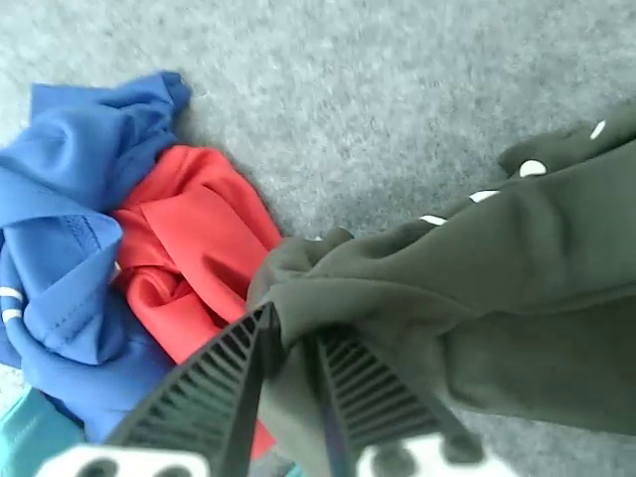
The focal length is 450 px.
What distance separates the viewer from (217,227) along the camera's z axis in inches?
7.85

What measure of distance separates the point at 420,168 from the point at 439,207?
0.02 metres

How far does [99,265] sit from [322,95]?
0.478ft

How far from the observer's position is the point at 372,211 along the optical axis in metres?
0.23

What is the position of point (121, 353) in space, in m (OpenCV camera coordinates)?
(-0.075, 0.044, 0.174)

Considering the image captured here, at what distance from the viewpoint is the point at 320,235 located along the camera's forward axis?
23.7 centimetres

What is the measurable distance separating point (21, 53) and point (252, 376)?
31.5cm

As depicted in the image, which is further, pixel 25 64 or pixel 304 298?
pixel 25 64

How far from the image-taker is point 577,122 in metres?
0.21

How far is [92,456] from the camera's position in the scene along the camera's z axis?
0.233 ft

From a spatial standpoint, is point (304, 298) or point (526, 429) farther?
point (526, 429)

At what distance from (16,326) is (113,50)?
0.20 metres

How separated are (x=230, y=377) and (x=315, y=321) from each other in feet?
0.10

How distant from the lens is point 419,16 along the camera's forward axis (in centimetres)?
24.0

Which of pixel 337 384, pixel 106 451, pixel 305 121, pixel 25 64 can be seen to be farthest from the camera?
pixel 25 64

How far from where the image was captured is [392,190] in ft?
0.76

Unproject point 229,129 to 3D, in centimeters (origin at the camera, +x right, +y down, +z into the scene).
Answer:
(-5.0, -6.3, 25.8)

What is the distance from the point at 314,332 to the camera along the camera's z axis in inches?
4.76

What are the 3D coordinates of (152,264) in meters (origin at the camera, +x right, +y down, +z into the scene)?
(-0.069, 0.011, 0.189)

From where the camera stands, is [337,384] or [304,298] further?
[304,298]

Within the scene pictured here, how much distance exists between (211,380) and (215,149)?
174 mm

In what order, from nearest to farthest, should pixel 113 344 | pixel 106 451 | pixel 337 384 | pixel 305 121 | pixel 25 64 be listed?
pixel 106 451, pixel 337 384, pixel 113 344, pixel 305 121, pixel 25 64

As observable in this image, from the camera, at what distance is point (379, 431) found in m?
0.08
